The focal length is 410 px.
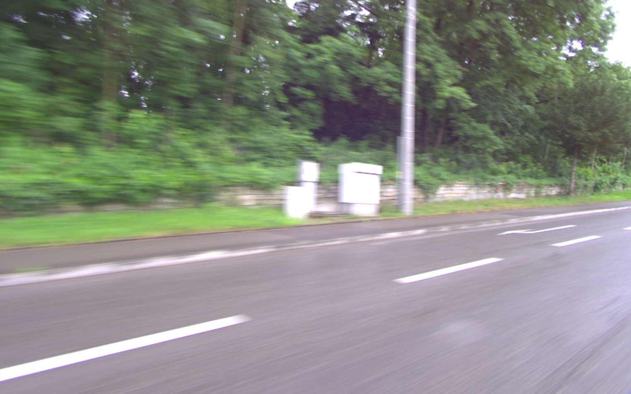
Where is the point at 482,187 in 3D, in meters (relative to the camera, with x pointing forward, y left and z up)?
(21.89, -8.94, 0.50)

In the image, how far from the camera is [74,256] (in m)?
7.35

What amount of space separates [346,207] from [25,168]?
32.3 ft

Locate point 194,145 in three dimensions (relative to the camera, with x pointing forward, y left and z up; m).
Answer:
(13.96, 4.11, 1.68)

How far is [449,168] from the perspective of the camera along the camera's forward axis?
22.5 m

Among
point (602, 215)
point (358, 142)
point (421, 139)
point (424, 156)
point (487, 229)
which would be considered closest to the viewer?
point (487, 229)

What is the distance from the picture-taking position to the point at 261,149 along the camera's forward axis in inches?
614

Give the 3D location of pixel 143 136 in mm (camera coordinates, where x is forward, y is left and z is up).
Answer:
(12727, 5327, 1819)

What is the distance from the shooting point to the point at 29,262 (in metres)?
6.87

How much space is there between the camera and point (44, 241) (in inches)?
329

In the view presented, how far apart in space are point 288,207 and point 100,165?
18.2 ft

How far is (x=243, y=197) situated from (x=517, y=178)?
17614mm

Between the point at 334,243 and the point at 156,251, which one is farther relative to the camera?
the point at 334,243

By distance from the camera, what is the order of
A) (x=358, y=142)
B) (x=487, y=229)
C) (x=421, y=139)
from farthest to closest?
1. (x=421, y=139)
2. (x=358, y=142)
3. (x=487, y=229)

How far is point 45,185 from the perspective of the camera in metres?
9.79

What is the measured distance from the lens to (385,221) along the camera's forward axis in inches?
541

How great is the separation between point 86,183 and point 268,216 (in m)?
4.88

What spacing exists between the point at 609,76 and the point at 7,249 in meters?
30.8

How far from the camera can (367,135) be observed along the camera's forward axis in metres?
24.3

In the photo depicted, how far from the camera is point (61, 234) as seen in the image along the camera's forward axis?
867 cm

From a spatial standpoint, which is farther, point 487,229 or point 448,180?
point 448,180

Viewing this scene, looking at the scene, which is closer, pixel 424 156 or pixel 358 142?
pixel 424 156

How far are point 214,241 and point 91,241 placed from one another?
8.39ft
